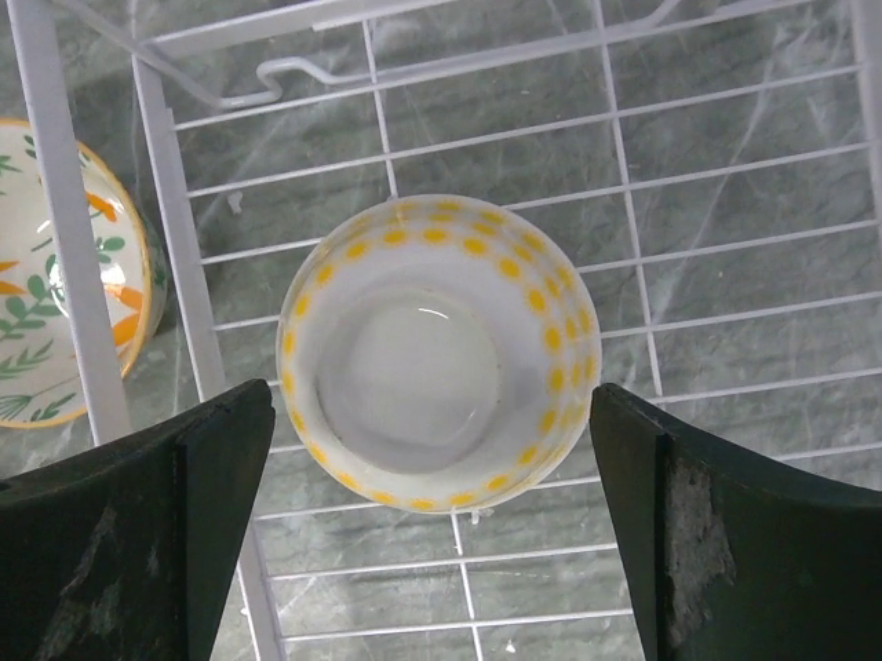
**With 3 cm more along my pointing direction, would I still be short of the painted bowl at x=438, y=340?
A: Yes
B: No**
B

